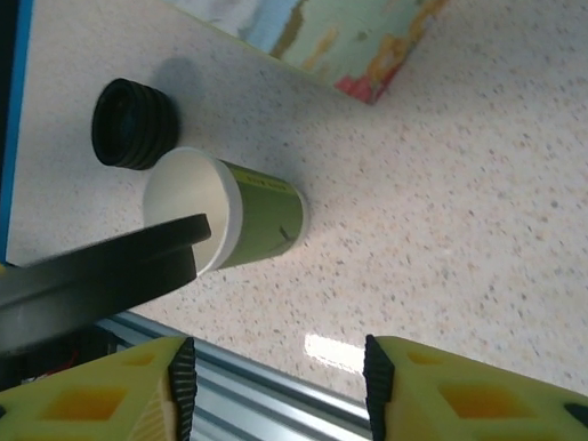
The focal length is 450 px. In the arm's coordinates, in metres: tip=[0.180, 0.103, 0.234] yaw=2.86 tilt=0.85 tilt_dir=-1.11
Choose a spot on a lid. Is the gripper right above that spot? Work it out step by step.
Lid: at (77, 278)
Where the gripper would land: (508, 282)
Error right in the image ≈ -0.055 m
Error up in the image ≈ 0.015 m
Image right, in the arm's axes = (cos(yaw), sin(yaw)) = (cos(2.86), sin(2.86)) = (-0.961, 0.278)
Image up, in the arm's axes = (-sin(yaw), cos(yaw)) = (-0.278, -0.961)
Move = error right × image right + error up × image up = -0.055 × (-0.961, 0.278) + 0.015 × (-0.278, -0.961) = (0.049, -0.030) m
Target = tip + move = (0.180, 0.103) + (0.049, -0.030) = (0.229, 0.073) m
Length of the move = √(0.049² + (-0.030)²) = 0.057 m
Lined up (within 0.02 m)? 0.057 ≥ 0.02, so no
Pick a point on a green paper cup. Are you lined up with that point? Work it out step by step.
Green paper cup: at (248, 215)
Where the gripper would land: (508, 282)
Error right in the image ≈ -0.131 m
Error up in the image ≈ 0.043 m
Image right, in the arm's axes = (cos(yaw), sin(yaw)) = (cos(2.86), sin(2.86)) = (-0.961, 0.278)
Image up, in the arm's axes = (-sin(yaw), cos(yaw)) = (-0.278, -0.961)
Move = error right × image right + error up × image up = -0.131 × (-0.961, 0.278) + 0.043 × (-0.278, -0.961) = (0.114, -0.078) m
Target = tip + move = (0.180, 0.103) + (0.114, -0.078) = (0.294, 0.025) m
Length of the move = √(0.114² + (-0.078)²) = 0.138 m
Lined up (within 0.02 m)? 0.138 ≥ 0.02, so no
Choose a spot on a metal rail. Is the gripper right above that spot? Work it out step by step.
Metal rail: at (282, 415)
Where the gripper would land: (508, 282)
Error right in the image ≈ -0.177 m
Error up in the image ≈ -0.115 m
Image right, in the arm's axes = (cos(yaw), sin(yaw)) = (cos(2.86), sin(2.86)) = (-0.961, 0.278)
Image up, in the arm's axes = (-sin(yaw), cos(yaw)) = (-0.278, -0.961)
Move = error right × image right + error up × image up = -0.177 × (-0.961, 0.278) + (-0.115) × (-0.278, -0.961) = (0.202, 0.061) m
Target = tip + move = (0.180, 0.103) + (0.202, 0.061) = (0.382, 0.164) m
Length of the move = √(0.202² + 0.061²) = 0.211 m
Lined up (within 0.02 m)? 0.211 ≥ 0.02, so no
